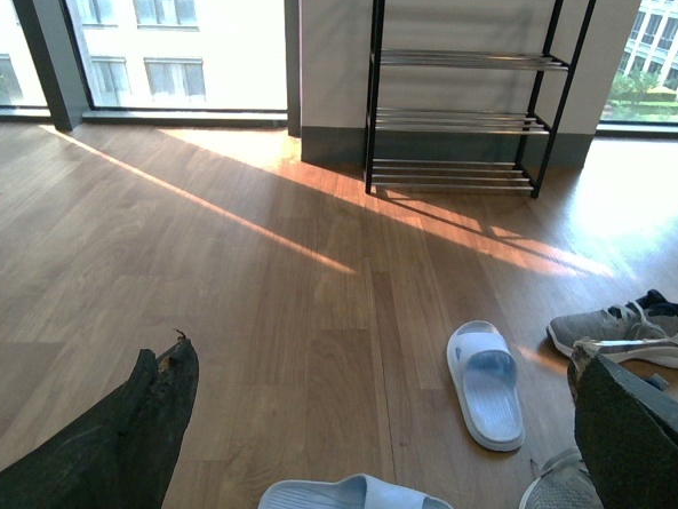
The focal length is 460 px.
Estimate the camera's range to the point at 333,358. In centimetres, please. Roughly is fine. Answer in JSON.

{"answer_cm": 76}

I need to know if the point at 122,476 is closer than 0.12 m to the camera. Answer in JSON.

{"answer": true}

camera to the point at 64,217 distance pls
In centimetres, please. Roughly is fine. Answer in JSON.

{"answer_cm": 113}

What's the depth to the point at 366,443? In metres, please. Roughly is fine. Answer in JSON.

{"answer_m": 0.64}

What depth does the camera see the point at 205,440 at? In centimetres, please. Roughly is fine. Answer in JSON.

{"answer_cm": 63}

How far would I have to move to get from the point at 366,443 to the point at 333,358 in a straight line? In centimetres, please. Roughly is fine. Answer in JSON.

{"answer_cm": 16}

